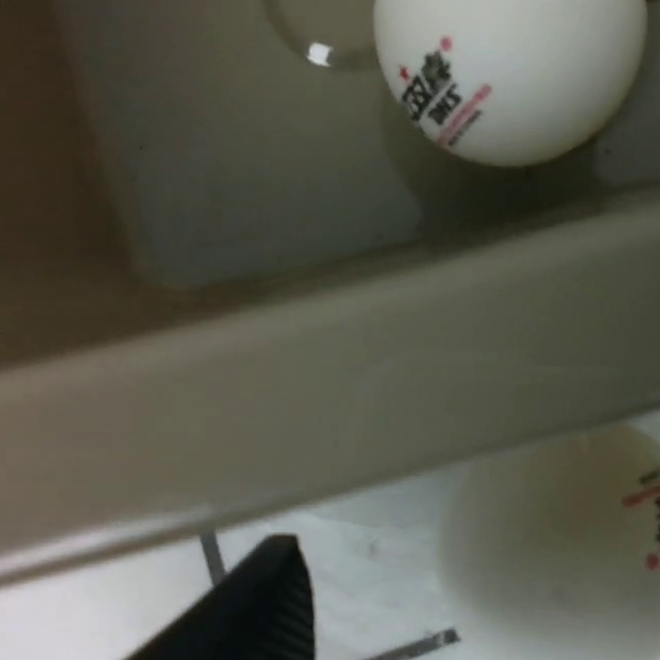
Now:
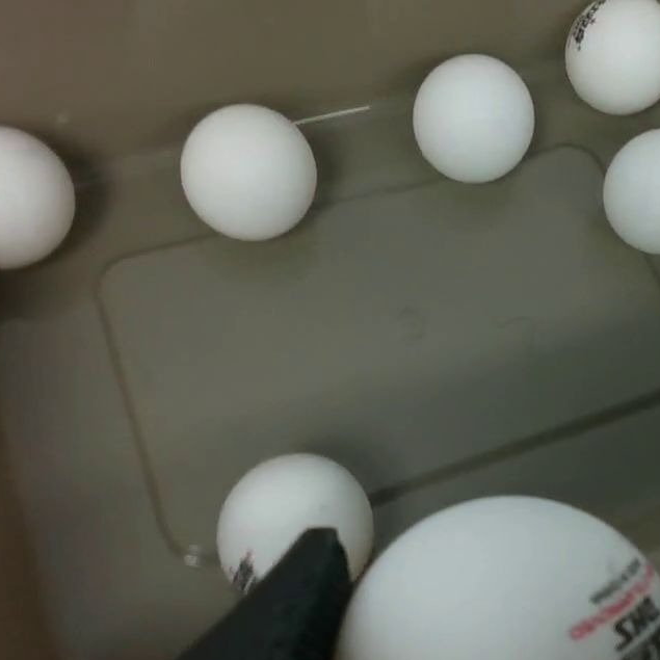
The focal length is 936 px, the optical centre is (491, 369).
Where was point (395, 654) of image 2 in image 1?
moved
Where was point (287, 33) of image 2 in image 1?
out of view
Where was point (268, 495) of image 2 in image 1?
out of view
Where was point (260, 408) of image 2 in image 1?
out of view
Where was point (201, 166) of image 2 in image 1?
out of view
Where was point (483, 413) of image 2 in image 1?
out of view
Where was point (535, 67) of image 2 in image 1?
out of view
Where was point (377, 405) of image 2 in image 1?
out of view
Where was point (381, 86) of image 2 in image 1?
out of view
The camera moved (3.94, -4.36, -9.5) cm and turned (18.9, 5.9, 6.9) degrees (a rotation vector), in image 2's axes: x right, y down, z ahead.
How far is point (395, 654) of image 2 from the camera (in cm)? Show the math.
Same point in image 1: it moved, so can't triangulate
Estimated depth ≈ 8.8 cm
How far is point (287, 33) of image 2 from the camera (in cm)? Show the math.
Same point in image 1: out of view, so can't triangulate
Estimated depth ≈ 29.4 cm
